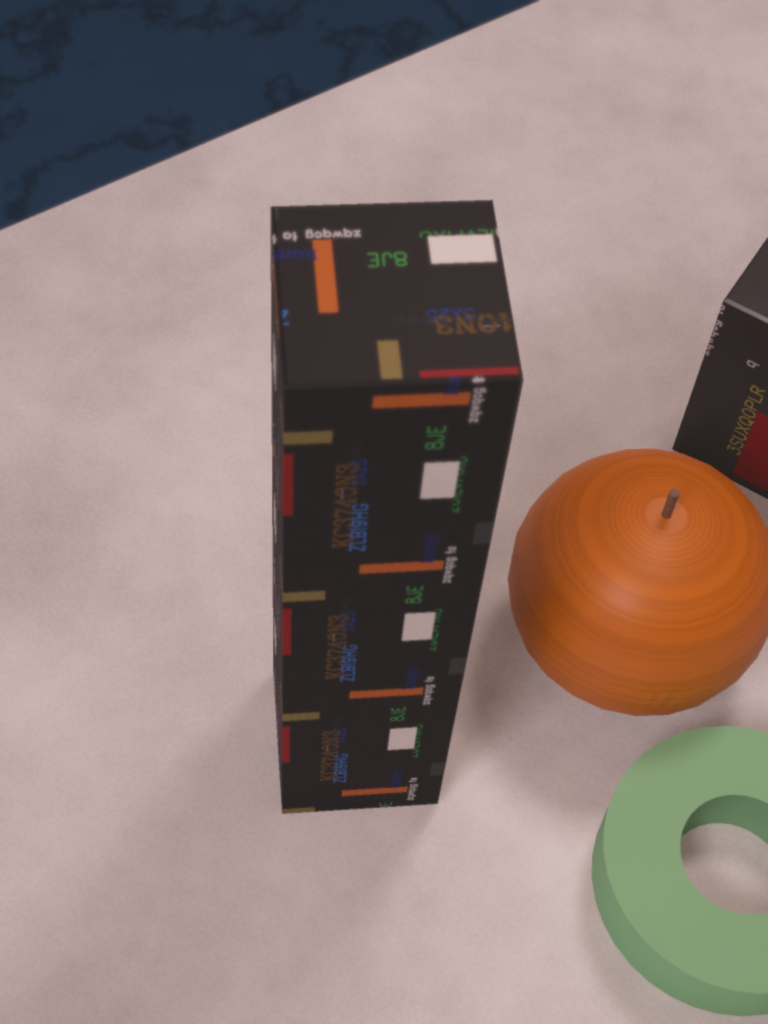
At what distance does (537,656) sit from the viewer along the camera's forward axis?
43.7 cm

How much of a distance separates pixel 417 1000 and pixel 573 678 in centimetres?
9.0

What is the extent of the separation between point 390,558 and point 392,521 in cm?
1.4

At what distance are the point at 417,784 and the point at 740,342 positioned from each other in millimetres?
151

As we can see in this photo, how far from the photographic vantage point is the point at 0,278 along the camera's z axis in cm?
53.4

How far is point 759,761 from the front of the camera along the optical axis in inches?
17.07

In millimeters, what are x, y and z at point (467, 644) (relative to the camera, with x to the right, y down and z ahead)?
(19, 29, 367)

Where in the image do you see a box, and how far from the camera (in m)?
(382, 486), 0.311 m

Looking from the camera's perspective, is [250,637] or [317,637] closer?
[317,637]

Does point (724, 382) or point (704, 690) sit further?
point (724, 382)

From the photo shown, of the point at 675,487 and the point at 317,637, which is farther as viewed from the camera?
the point at 675,487

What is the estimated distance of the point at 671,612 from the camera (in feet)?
1.347

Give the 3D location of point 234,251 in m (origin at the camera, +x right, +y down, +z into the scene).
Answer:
(-0.049, -0.086, 0.545)

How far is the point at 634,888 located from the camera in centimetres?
41.3

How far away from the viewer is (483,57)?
60.3 cm

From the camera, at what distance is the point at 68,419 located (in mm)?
505

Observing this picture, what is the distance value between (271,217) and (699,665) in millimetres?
177

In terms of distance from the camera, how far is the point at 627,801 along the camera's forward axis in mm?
425
